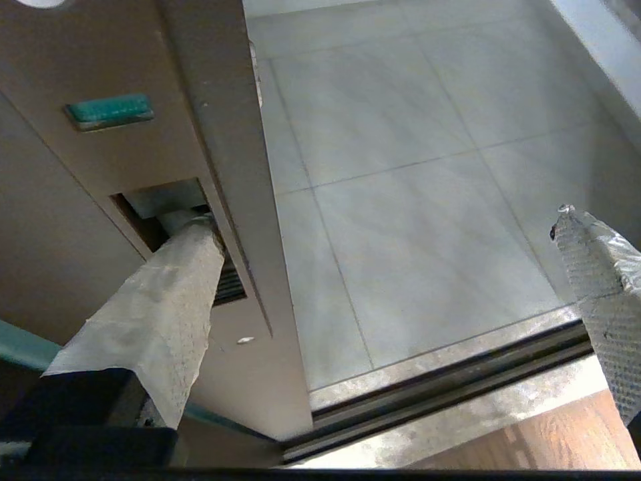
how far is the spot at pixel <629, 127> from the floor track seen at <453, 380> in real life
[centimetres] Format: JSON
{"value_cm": 128.3}
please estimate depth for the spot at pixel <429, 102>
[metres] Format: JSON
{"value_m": 1.706}
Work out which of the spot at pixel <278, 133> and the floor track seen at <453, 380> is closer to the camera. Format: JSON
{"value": "floor track seen at <453, 380>"}
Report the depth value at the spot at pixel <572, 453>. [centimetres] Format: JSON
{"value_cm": 109.7}
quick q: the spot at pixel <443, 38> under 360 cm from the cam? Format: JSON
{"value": true}
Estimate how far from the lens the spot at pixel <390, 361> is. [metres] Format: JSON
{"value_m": 1.334}
